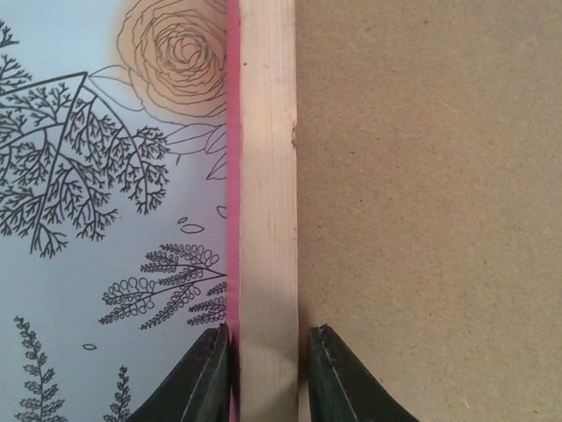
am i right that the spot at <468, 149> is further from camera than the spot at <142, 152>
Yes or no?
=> yes
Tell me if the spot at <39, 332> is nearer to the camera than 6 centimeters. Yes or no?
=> no
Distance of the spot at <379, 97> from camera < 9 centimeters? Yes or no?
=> no
